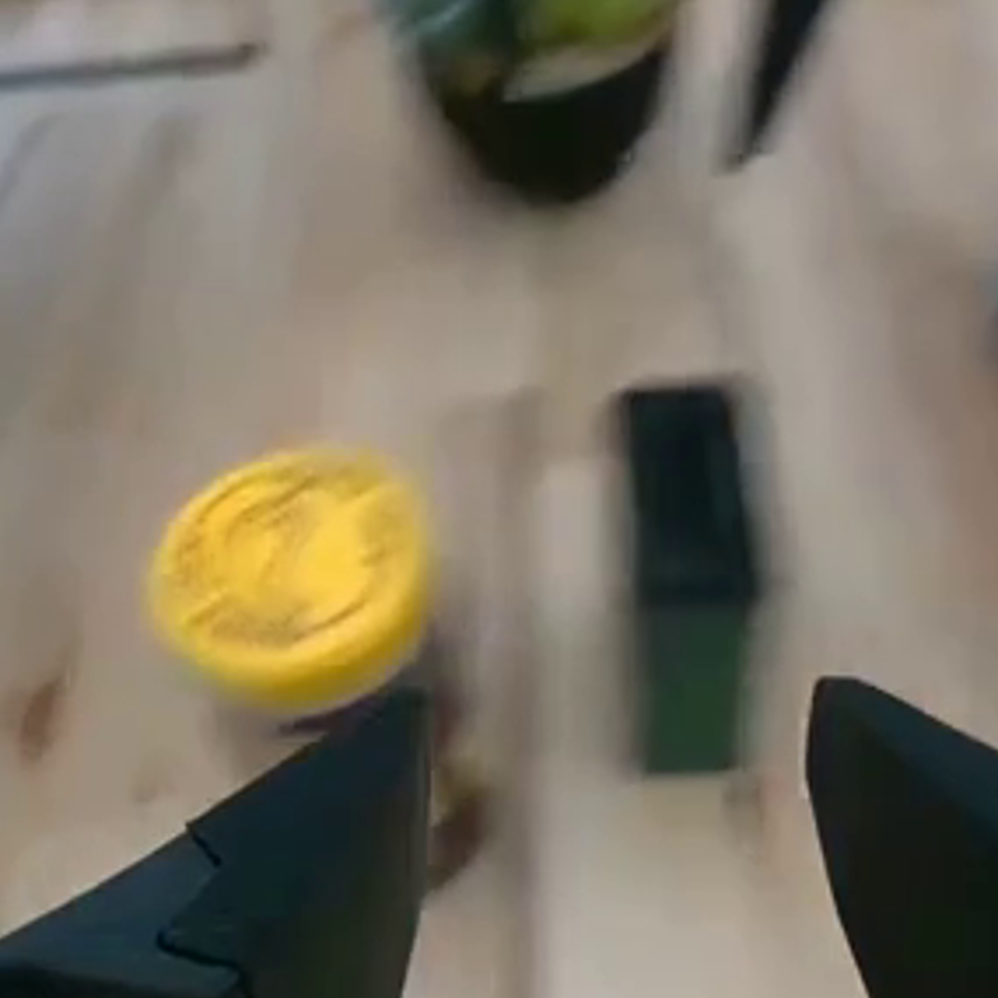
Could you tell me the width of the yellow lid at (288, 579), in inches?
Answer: Best guess: 1.9 inches.
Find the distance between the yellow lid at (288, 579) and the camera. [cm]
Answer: About 19.1 centimetres.
